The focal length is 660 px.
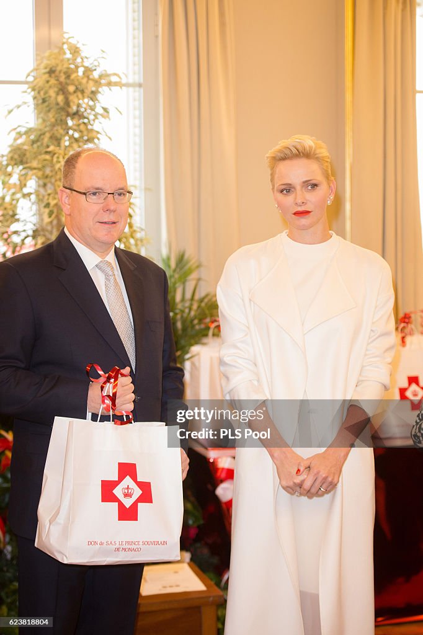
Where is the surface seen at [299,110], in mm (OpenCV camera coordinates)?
(661, -1558, 4973)

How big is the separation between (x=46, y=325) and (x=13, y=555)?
142 centimetres

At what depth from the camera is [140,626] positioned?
2.29 meters

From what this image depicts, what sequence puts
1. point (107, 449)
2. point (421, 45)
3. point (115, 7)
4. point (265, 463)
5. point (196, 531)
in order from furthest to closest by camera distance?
point (115, 7) → point (421, 45) → point (196, 531) → point (265, 463) → point (107, 449)

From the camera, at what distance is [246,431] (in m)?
1.88

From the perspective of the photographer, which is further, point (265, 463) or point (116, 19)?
point (116, 19)

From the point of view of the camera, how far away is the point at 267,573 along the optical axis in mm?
1827

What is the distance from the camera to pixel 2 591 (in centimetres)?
261

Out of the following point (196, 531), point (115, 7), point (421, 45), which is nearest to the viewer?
point (196, 531)

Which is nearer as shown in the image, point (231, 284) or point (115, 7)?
point (231, 284)

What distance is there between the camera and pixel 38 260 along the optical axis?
1819 mm

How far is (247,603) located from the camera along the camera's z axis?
182 cm

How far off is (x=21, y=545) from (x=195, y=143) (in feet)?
11.5

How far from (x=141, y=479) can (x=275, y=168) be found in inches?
39.3

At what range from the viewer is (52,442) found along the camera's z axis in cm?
161

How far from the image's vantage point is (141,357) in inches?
72.8

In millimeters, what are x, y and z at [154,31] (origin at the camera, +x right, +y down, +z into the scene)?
(-421, -2096, 4844)

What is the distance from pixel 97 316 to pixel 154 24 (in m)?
3.72

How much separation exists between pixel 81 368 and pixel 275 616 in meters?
0.86

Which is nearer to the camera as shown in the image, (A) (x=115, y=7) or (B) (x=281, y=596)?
(B) (x=281, y=596)

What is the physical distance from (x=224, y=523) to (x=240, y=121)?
3158mm

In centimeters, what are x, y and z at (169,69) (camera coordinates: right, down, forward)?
(-30, -178, 472)

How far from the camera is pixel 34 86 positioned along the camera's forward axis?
4047 millimetres
